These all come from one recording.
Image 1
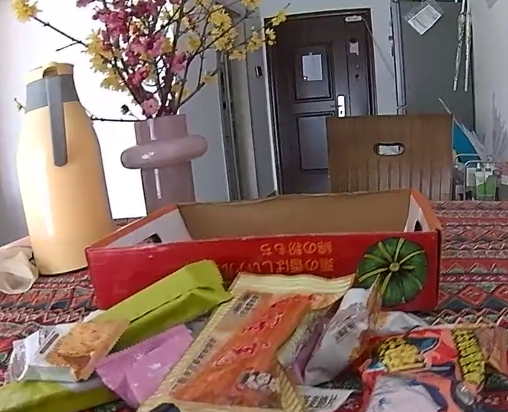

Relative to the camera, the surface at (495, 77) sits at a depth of 2.20 metres.
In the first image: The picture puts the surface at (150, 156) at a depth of 0.71 metres.
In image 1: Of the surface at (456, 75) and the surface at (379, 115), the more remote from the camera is the surface at (456, 75).
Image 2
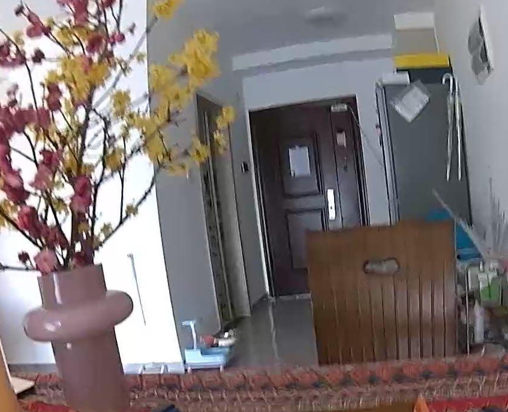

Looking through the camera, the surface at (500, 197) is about 1.98 metres away.
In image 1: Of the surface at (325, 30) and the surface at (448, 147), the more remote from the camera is the surface at (325, 30).
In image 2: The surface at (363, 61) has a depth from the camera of 4.42 metres.
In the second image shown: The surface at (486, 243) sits 2.32 metres from the camera.
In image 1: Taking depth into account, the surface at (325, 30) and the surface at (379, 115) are 3.72 metres apart.
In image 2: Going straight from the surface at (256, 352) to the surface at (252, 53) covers 2.99 metres.
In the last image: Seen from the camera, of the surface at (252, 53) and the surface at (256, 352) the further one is the surface at (252, 53).
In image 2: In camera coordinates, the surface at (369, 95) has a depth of 4.41 metres.
